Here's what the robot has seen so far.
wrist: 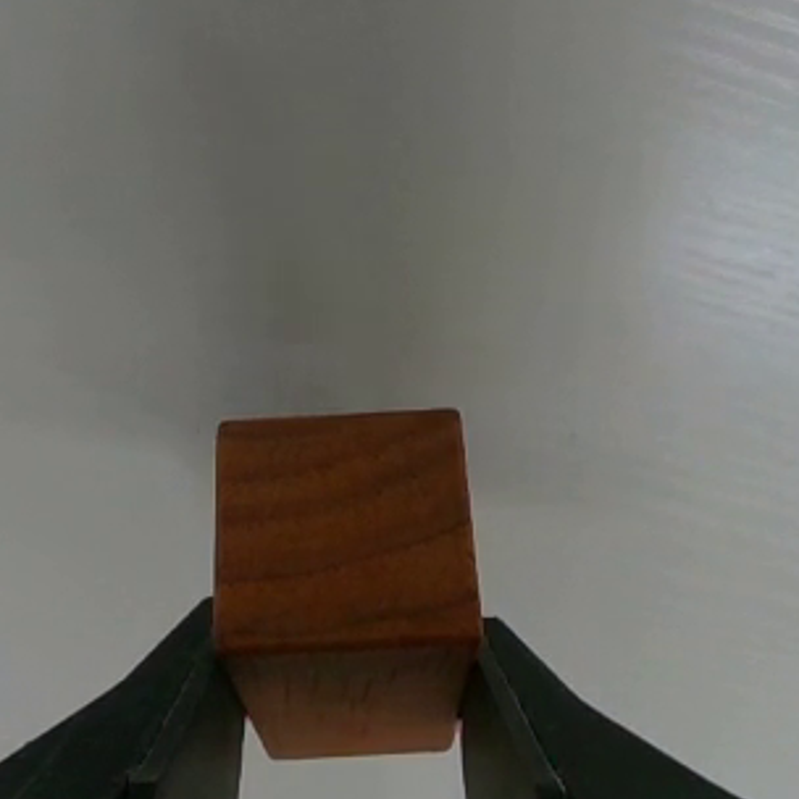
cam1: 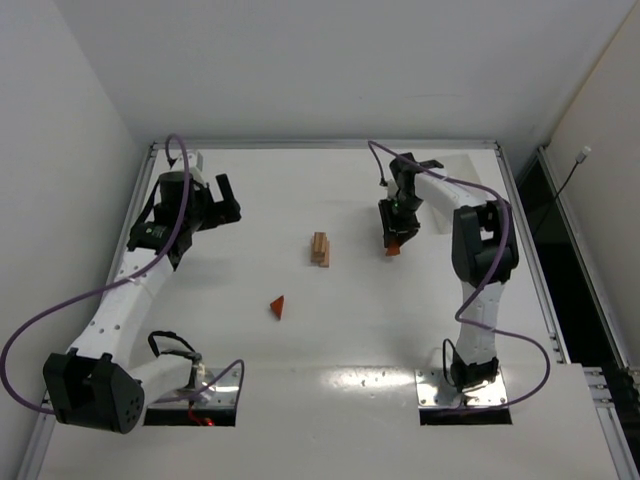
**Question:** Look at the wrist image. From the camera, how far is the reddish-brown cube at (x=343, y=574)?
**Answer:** Approximately 117 millimetres

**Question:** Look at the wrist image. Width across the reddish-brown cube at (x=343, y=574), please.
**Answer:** Approximately 30 millimetres

